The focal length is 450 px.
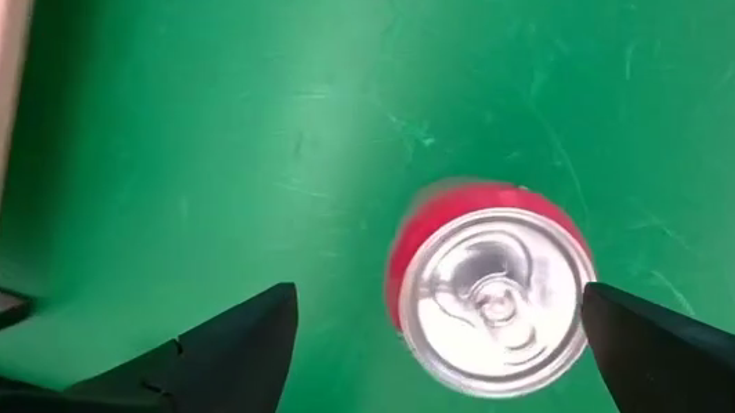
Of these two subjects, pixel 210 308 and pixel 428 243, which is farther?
pixel 210 308

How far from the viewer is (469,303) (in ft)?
0.389

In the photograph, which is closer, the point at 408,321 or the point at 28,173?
the point at 408,321

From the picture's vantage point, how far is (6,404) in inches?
1.51

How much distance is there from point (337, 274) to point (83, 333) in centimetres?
15.0

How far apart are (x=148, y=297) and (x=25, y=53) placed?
146 mm

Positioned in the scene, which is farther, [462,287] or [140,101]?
[140,101]

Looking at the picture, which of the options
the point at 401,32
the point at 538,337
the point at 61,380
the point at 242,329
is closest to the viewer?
the point at 242,329

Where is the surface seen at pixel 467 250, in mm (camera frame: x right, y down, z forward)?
(27, 12, 117)

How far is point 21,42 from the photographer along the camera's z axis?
225 mm

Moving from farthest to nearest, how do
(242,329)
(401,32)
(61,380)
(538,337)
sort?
(61,380) > (401,32) > (538,337) > (242,329)

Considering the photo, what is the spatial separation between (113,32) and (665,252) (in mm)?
323

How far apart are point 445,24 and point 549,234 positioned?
0.530 feet

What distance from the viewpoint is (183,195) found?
9.98 inches

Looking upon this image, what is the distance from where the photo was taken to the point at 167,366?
0.218 ft

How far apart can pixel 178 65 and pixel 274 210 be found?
3.62 inches

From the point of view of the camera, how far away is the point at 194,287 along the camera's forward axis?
25.7 cm

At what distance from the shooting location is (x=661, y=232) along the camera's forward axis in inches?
9.31

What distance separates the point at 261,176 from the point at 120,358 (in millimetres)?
134

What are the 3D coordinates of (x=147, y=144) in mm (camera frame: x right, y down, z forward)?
(-119, -34, 253)

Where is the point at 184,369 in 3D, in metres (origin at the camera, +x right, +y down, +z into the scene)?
(-0.026, 0.024, 0.065)

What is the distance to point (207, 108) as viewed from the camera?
24.9 cm

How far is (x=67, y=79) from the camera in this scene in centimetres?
25.4
